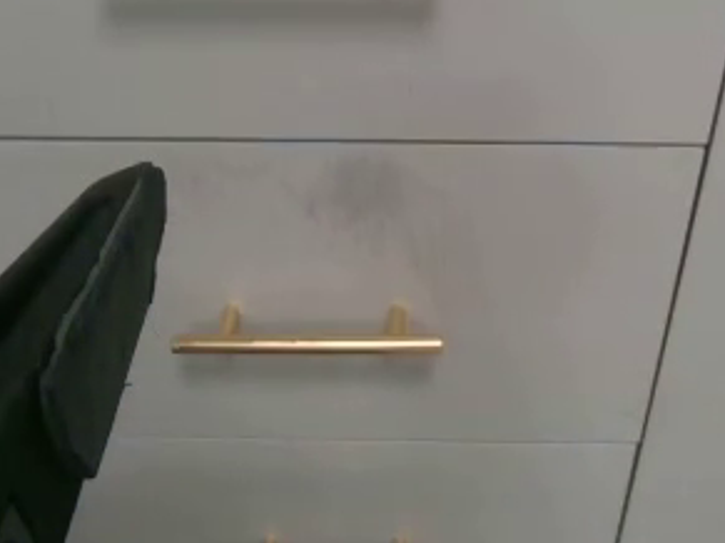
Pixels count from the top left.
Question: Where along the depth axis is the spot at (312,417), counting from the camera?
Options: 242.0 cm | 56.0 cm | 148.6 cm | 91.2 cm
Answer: 56.0 cm

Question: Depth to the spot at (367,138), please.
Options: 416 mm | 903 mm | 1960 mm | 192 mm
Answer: 416 mm

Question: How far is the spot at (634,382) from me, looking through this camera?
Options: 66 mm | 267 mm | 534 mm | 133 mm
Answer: 534 mm

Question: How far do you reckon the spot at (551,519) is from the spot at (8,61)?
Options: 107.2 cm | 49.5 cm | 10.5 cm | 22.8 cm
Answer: 49.5 cm

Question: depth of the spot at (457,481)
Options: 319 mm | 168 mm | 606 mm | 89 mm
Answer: 606 mm

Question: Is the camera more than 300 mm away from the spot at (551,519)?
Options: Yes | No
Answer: Yes

